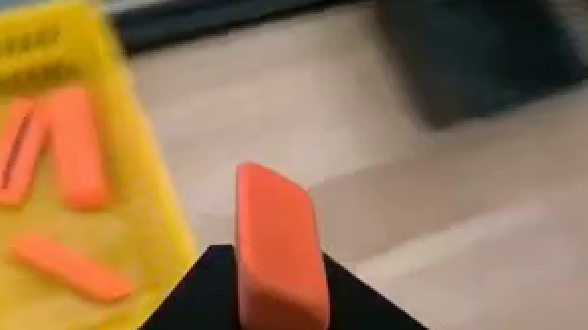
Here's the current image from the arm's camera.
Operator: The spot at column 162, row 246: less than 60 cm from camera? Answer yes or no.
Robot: yes
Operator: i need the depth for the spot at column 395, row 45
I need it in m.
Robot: 0.390 m
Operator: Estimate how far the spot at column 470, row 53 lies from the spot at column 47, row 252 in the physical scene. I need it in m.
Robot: 0.279 m
